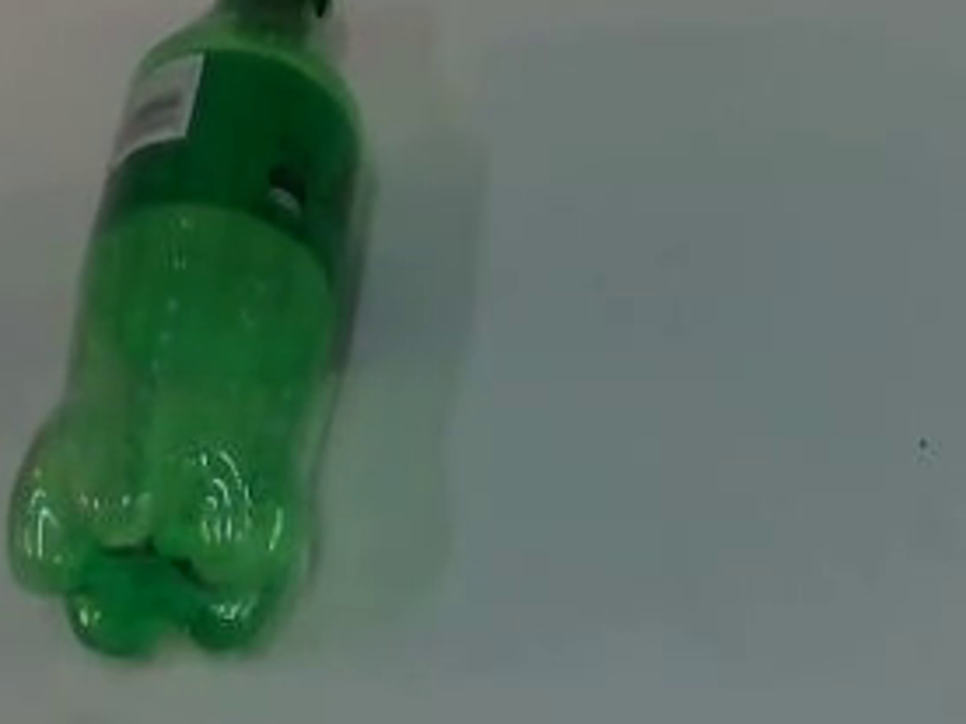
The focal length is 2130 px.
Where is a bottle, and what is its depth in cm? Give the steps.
Location: (162, 494)
Edge pixels: (87, 269), (346, 310)
Span in the image = √((346 − 87)² + (310 − 269)²) = 262 px
Real span ≈ 6.1 cm
Distance = focal length × real span / span in the image = 2130 × 6.1 / 262 = 49.6 cm
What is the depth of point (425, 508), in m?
0.521
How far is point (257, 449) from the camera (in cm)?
48.4
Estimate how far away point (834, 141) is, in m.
0.604
